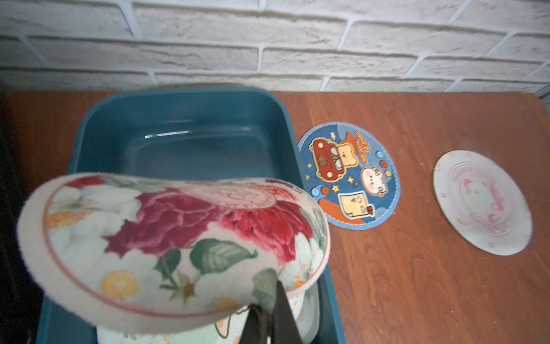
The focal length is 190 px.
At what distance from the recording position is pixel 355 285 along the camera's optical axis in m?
0.27

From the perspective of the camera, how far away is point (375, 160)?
34.3 cm

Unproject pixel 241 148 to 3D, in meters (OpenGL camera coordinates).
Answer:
(-0.049, 0.041, -0.312)

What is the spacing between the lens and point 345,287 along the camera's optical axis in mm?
265

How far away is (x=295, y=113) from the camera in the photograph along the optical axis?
14.13 inches

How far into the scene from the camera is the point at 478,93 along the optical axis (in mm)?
454

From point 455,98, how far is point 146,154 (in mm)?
632

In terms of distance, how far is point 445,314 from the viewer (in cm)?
27.0

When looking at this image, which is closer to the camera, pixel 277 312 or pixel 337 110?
pixel 277 312

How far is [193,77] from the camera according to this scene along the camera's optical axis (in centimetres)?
33.6

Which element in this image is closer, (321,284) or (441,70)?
(321,284)

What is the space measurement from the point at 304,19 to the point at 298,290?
32.7cm

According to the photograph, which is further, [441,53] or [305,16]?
[441,53]

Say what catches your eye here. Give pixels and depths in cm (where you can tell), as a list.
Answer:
- pink unicorn coaster (482, 202): 34.0 cm
- floral coaster (166, 235)

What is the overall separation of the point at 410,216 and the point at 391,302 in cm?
12.8

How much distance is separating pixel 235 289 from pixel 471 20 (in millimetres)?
506

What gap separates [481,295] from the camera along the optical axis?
0.28m

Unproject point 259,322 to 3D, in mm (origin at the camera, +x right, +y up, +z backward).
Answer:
(-4, -48, -67)
